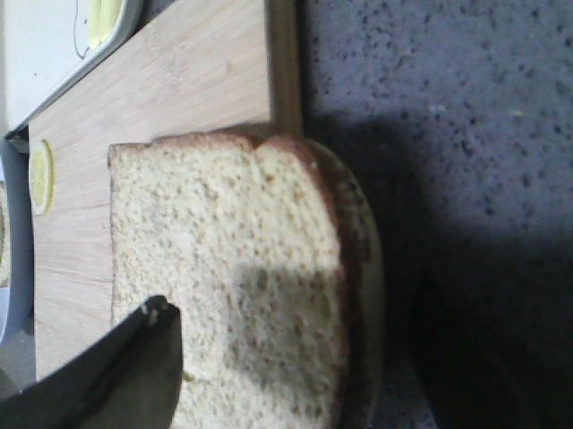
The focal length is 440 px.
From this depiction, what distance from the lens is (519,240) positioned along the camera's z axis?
0.360ft

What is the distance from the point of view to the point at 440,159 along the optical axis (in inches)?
4.92

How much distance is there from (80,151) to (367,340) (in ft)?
0.825

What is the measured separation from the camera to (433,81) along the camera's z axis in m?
0.127

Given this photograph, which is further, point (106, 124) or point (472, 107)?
point (106, 124)

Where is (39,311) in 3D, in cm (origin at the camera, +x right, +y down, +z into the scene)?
(-20.0, 8.8, 36.5)

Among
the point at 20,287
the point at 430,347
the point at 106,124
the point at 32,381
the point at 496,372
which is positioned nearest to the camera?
the point at 496,372

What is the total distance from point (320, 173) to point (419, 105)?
0.041 m

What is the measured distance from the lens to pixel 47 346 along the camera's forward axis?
34.7 centimetres

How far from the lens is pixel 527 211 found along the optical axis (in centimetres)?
10.9

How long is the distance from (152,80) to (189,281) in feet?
0.370

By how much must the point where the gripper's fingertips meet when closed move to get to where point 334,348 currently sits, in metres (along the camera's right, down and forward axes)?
(0.010, 0.004, -0.007)

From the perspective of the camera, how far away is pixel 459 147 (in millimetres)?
121

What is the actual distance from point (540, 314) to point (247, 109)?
0.112 meters

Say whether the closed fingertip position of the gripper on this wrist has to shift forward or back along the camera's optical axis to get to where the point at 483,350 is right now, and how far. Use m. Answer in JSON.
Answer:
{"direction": "back", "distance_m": 0.035}

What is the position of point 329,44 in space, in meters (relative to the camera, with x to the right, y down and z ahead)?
(0.016, -0.057, 0.156)

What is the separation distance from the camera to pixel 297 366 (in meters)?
0.118

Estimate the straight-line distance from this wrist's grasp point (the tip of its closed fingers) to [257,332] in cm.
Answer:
1.8

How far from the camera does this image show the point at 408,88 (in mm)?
133

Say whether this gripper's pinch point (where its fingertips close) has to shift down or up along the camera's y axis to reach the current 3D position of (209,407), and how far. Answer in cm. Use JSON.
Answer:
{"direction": "down", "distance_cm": 3.6}

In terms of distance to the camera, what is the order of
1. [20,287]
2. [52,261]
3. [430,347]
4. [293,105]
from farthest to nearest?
[20,287] → [52,261] → [293,105] → [430,347]

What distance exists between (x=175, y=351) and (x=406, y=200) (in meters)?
0.077

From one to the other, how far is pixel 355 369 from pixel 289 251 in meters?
0.034

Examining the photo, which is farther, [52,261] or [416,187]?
[52,261]

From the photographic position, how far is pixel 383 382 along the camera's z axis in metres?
0.138

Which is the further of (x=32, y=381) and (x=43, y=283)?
(x=32, y=381)

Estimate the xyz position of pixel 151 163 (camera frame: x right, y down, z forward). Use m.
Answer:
(-0.053, -0.017, 0.179)
